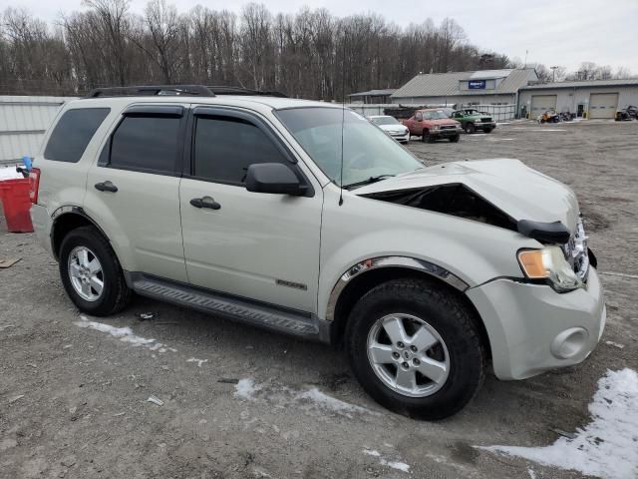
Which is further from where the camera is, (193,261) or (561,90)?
(561,90)

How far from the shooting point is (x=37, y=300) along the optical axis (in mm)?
4996

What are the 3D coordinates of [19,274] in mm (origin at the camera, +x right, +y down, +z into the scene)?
(-3518, 416, 5809)

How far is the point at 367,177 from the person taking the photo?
3.43m

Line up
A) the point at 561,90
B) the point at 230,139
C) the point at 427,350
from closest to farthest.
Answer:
the point at 427,350 < the point at 230,139 < the point at 561,90

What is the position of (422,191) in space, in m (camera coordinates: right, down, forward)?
(0.60, -0.28, 2.88)

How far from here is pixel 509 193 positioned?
286 centimetres

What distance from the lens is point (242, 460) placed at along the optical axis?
268 centimetres

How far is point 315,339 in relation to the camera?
10.6 ft

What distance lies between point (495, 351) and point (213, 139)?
2.38m

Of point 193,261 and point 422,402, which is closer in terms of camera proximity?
point 422,402

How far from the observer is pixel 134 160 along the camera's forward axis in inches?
158

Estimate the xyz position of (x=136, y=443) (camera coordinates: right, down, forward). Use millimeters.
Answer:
(-1042, 1161, 2816)

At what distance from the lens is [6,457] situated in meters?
2.70

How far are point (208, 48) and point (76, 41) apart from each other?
74.7ft

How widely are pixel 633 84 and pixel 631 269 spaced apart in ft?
202

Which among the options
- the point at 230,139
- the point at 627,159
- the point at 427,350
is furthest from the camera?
the point at 627,159

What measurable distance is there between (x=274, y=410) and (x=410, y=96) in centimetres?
7658

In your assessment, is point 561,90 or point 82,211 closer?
point 82,211

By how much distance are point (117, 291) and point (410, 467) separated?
293cm

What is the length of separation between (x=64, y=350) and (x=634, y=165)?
17.6 meters

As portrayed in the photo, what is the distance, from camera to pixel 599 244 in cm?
673

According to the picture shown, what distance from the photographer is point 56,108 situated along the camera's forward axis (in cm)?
1681
